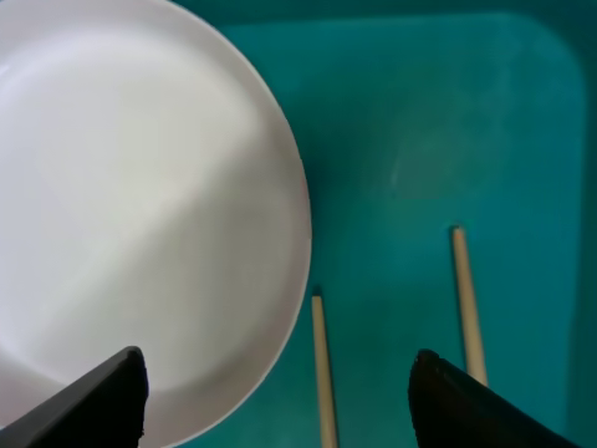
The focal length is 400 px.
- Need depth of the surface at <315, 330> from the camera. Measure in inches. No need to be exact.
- 7 in.
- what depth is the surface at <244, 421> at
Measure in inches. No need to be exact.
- 7 in.
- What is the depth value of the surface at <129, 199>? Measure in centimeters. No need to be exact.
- 17 cm.
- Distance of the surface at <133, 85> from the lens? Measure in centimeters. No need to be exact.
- 16 cm.
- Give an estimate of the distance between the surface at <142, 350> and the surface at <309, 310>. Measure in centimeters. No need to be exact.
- 7 cm.
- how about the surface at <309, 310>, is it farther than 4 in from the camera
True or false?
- True.
